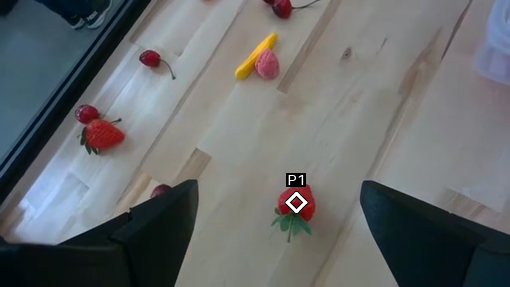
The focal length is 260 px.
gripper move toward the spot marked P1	Right 0.9 inches, down 2.4 inches, forward 3.5 inches
